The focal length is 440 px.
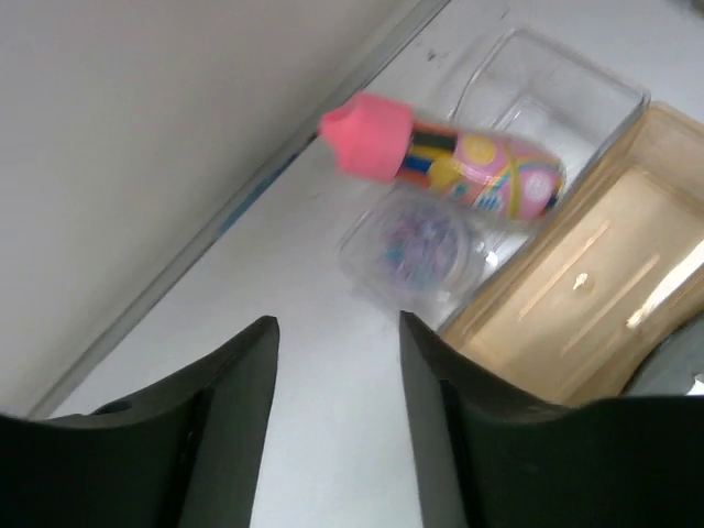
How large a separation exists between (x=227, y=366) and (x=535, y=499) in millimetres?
69

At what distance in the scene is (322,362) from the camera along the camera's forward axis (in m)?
0.327

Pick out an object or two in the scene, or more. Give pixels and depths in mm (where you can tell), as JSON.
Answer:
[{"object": "pink-topped jar", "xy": [440, 160], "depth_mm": 216}, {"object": "small round clear pot", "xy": [422, 242]}]

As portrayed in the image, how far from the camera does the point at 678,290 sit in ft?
0.787

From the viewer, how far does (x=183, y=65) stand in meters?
0.242

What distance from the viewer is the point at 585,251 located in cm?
26.0

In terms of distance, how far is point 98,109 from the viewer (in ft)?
0.762

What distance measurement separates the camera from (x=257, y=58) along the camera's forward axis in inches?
10.68

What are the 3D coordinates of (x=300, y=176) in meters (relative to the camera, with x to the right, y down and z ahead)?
(-0.042, -0.072, 0.344)

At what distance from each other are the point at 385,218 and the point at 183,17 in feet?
0.563

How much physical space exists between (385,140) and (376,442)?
0.690 ft

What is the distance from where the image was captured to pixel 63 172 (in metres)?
0.250

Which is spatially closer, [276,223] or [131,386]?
[276,223]

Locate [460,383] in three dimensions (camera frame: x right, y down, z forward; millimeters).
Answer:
(21, 23, 85)

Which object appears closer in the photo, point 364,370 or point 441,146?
point 441,146

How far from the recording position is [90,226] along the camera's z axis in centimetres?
30.0

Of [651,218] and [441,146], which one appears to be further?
[651,218]

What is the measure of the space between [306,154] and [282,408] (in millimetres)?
201
